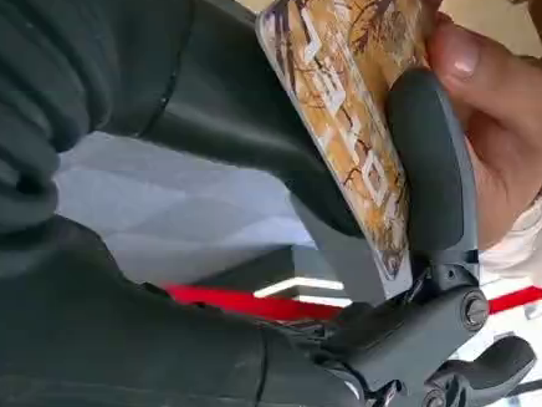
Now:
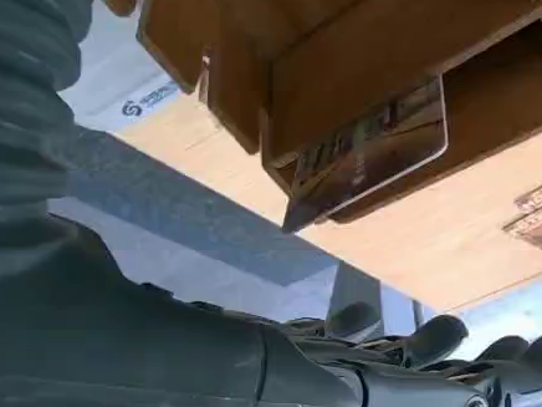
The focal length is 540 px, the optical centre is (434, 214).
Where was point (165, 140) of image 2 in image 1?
out of view
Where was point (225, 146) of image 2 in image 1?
out of view
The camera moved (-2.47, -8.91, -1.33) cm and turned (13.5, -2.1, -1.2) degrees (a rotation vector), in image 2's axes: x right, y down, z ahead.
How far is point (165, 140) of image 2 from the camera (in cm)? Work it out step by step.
Same point in image 1: out of view, so can't triangulate
Depth: about 33.3 cm
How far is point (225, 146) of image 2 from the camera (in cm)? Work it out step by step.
Same point in image 1: out of view, so can't triangulate
Depth: about 35.0 cm
